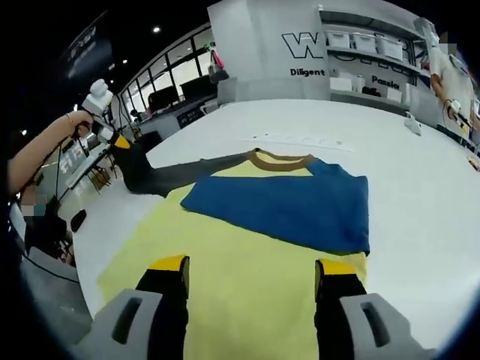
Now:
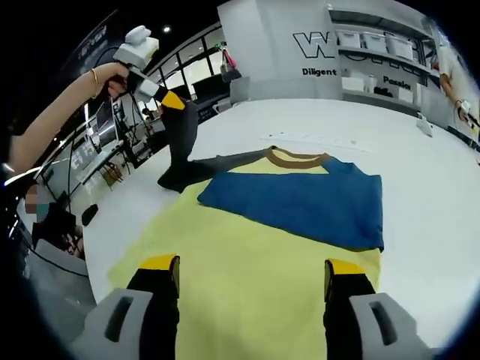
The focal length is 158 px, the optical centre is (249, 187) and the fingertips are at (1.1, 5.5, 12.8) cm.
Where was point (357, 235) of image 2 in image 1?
[341, 238]
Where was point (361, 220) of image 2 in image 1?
[345, 224]
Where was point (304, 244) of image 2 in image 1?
[287, 249]
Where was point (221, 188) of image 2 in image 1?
[205, 192]
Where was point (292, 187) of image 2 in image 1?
[275, 191]
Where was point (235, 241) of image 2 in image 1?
[219, 246]
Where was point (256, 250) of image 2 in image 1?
[239, 255]
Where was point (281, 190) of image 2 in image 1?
[264, 193]
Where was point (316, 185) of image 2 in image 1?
[299, 188]
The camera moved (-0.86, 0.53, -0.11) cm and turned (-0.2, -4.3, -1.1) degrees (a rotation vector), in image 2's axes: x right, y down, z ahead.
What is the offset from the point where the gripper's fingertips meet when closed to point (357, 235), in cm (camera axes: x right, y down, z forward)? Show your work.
Same point in image 1: (341, 238)
Lens distortion: too large to triangulate
Estimated depth: about 15.2 cm
Right of the camera: about 13.0 cm
Down from the camera: about 5.7 cm
From the fingertips = (right, down, depth) - fingertips = (13.0, 5.7, 15.2) - (1.1, 5.5, 12.8) = (11.9, 0.2, 2.4) cm
Between the fingers? no
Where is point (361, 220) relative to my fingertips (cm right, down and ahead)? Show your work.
Same point in image 1: (345, 224)
Lens distortion: too large to triangulate
Estimated depth: about 16.1 cm
Right of the camera: about 14.2 cm
Down from the camera: about 4.2 cm
From the fingertips = (right, down, depth) - fingertips = (14.2, 4.2, 16.1) - (1.1, 5.5, 12.8) = (13.1, -1.3, 3.3) cm
Between the fingers? no
